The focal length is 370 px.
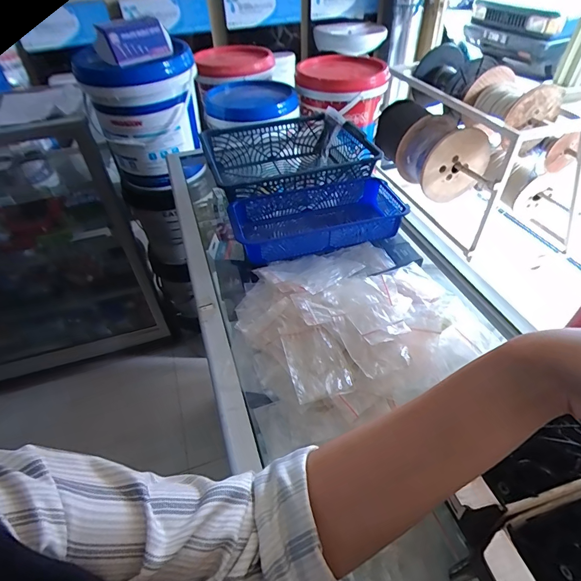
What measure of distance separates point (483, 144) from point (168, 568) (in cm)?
194.5

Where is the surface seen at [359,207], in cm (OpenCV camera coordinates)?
(12.5, -15.1, 66.6)

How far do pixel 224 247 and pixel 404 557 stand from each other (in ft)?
2.04

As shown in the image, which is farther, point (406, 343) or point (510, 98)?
point (510, 98)

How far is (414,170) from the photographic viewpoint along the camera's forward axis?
75.04 inches

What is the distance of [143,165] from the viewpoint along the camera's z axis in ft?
3.47

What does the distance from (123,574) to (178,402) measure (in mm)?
1555

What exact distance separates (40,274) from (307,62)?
4.425ft

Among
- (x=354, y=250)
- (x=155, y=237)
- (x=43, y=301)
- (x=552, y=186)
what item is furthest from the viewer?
(x=552, y=186)

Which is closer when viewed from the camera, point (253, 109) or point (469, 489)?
point (469, 489)

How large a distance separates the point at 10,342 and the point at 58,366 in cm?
21.9

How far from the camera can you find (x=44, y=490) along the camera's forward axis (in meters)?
0.20

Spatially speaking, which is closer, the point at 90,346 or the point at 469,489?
the point at 469,489

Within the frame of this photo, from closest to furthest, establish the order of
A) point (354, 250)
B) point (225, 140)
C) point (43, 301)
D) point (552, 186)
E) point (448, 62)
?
1. point (354, 250)
2. point (225, 140)
3. point (43, 301)
4. point (448, 62)
5. point (552, 186)

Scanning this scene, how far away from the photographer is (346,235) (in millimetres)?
558

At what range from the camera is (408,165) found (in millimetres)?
1908

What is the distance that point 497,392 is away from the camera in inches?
7.71

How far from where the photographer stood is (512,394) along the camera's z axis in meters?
0.19

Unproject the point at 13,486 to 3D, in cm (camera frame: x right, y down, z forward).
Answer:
(-14.8, 10.5, 19.6)

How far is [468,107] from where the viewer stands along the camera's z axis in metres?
1.73

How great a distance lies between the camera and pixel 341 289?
0.46m

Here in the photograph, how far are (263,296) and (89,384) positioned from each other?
1.52 metres

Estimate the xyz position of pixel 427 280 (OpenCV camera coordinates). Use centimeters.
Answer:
(18.6, -1.4, 49.9)
